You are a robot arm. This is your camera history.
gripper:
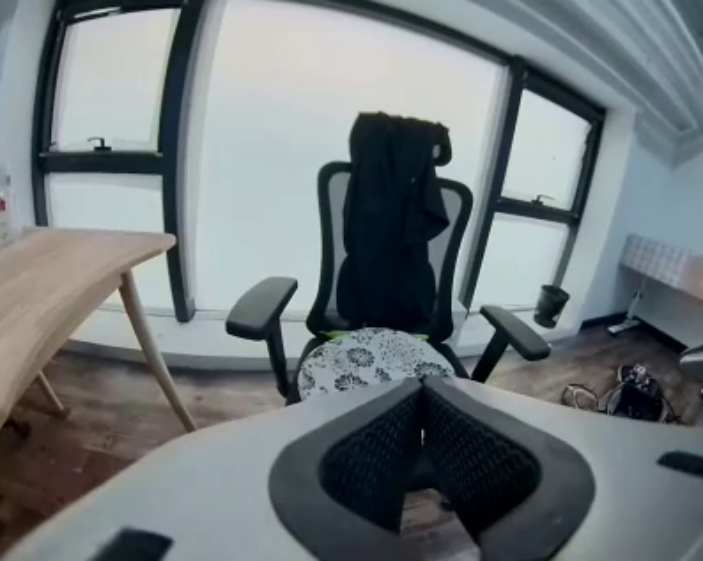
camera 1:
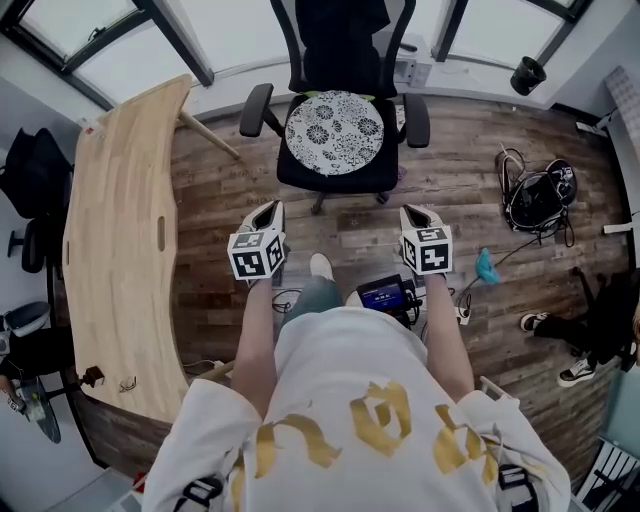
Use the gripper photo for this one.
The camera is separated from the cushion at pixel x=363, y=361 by 746 mm.
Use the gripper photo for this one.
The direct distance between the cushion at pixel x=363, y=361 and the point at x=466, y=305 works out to 1110 mm.
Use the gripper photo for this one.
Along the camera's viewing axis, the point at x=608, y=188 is 1254 mm out.
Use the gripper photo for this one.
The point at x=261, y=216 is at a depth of 1310 mm.
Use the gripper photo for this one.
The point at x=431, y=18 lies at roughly 907 mm from the camera.
